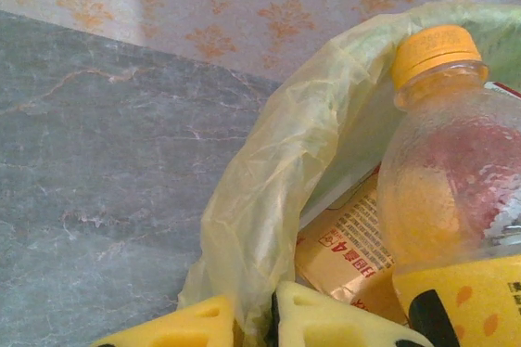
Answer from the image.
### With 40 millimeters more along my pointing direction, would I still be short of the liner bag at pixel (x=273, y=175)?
No

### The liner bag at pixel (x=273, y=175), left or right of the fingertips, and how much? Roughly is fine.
5 millimeters right, roughly.

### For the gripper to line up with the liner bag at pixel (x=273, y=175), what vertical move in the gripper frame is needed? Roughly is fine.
Should be 27 millimeters up.

